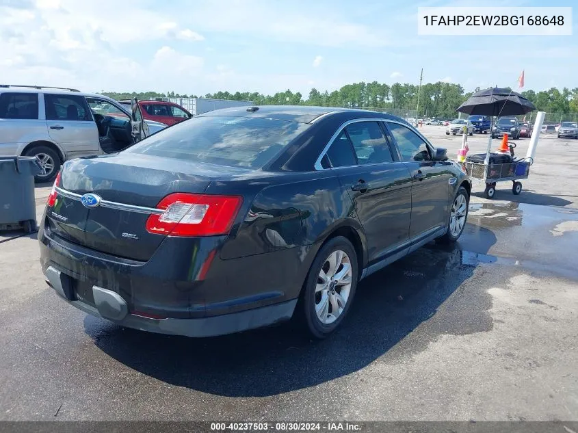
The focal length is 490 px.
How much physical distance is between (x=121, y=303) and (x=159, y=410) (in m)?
0.64

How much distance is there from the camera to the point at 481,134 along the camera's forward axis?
44906mm

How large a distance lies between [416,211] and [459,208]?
1.72m

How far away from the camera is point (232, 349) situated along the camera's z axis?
11.2 ft

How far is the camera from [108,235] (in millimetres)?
2891

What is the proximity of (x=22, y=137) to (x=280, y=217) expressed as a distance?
8197 millimetres

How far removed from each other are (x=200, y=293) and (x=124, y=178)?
87 centimetres

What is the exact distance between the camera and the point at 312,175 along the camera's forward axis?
3.42m

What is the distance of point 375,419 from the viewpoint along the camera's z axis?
2.69 metres

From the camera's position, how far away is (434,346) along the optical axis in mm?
3553

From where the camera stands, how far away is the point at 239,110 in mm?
4418

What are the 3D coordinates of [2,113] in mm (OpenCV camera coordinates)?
(-5389, -1942, 9148)

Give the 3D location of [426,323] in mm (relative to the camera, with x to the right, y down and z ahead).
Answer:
(1111, 867, 3930)

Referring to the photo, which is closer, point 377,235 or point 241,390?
point 241,390

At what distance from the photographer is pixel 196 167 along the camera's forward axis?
3.14 m

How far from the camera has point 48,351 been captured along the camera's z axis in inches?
131

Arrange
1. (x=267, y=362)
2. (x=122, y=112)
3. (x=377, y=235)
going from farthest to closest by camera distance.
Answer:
1. (x=122, y=112)
2. (x=377, y=235)
3. (x=267, y=362)

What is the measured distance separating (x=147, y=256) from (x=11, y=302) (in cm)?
213

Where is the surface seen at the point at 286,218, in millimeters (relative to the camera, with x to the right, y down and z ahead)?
(-13, 13, 3076)

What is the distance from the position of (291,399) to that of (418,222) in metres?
2.63

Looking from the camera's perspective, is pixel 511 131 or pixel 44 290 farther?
pixel 511 131

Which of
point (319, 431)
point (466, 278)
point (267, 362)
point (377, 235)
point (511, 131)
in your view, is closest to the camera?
point (319, 431)

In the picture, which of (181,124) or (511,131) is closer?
(181,124)
